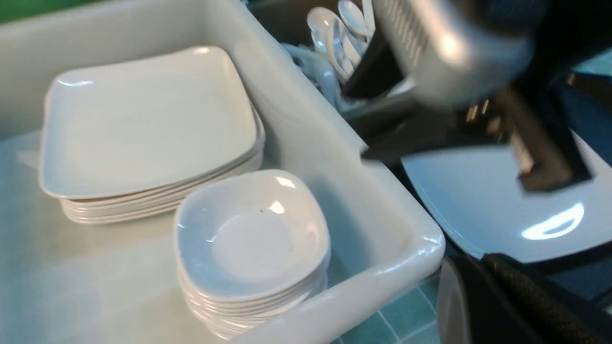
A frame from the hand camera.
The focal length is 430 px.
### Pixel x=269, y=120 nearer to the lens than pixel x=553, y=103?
no

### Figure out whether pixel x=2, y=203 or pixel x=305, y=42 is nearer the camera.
pixel x=2, y=203

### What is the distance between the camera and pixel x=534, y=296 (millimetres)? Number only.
90

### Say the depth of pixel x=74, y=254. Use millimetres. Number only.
478

